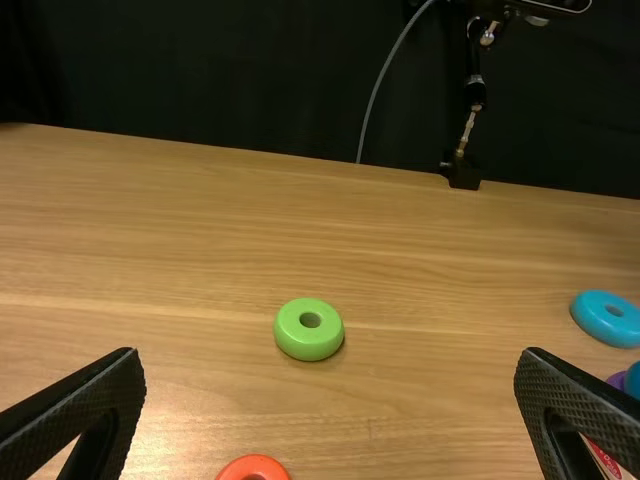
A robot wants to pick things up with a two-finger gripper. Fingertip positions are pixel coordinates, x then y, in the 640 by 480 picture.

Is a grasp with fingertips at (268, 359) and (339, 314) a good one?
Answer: Yes

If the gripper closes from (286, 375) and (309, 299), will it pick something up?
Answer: Yes

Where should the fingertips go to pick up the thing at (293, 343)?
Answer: [[259, 327], [355, 344]]

